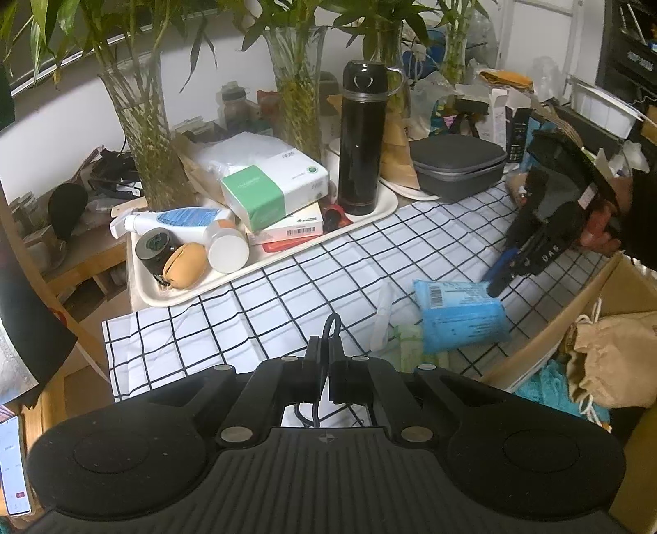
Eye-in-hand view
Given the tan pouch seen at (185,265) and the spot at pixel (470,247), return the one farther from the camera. spot at pixel (470,247)
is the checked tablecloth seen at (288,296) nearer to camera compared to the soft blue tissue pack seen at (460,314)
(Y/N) N
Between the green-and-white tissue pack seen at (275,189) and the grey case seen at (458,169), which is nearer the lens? green-and-white tissue pack
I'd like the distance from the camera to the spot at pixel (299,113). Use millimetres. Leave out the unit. 462
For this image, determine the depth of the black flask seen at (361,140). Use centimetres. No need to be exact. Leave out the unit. 40
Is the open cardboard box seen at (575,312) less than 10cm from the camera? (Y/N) N
